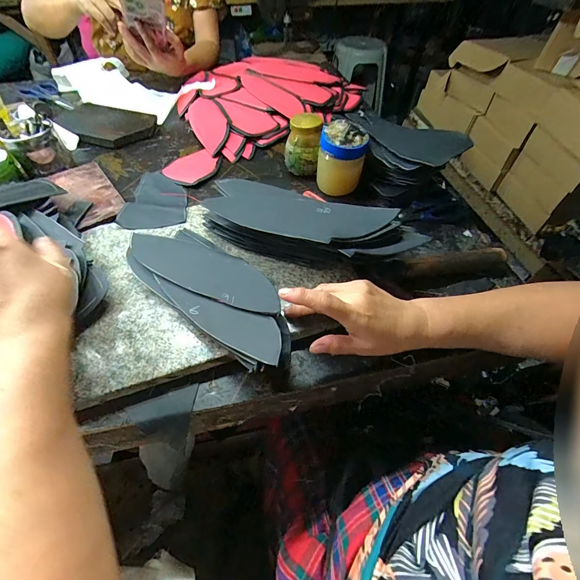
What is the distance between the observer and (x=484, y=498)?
0.239m

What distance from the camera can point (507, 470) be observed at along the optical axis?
24.6cm

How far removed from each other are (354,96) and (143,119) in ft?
1.668

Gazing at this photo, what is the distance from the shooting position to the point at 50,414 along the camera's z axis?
0.703 feet

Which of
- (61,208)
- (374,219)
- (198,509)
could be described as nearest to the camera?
(374,219)

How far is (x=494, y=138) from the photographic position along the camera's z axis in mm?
882

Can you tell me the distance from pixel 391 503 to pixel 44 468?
0.313 metres

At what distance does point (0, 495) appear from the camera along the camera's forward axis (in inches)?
7.04

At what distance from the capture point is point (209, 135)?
2.060 feet

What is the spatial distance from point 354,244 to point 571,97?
0.802m

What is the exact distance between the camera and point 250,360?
300 millimetres

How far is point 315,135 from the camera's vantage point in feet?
1.715

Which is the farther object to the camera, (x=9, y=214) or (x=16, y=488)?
(x=9, y=214)

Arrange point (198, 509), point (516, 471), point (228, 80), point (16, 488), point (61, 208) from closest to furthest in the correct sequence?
point (16, 488)
point (516, 471)
point (61, 208)
point (228, 80)
point (198, 509)

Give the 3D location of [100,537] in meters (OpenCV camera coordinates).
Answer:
(-0.124, 0.162, 0.201)

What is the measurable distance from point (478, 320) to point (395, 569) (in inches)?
9.07

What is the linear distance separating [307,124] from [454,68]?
835 millimetres

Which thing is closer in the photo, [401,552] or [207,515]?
[401,552]

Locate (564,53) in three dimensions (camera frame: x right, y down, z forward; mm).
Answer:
(684, -590, 769)

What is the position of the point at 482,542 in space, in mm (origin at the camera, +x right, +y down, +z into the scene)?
(130, 171, 208)

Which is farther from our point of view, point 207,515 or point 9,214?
point 207,515

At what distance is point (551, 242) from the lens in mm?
649

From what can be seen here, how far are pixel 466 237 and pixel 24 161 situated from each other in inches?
30.14
